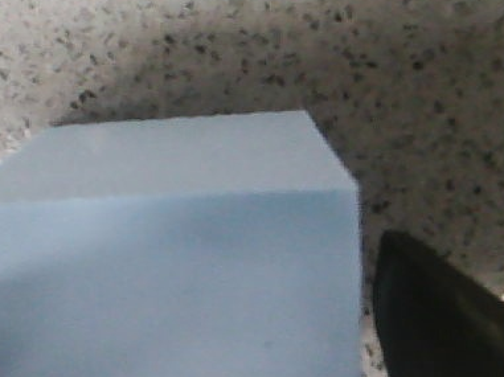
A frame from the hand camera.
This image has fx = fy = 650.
Question: My camera shows the smoother blue block; should I move up or down in this frame to point straight at it?
Answer: up

Question: Guess how far the smoother blue block is from the lens. (in millimetres) Just the number.
Answer: 93

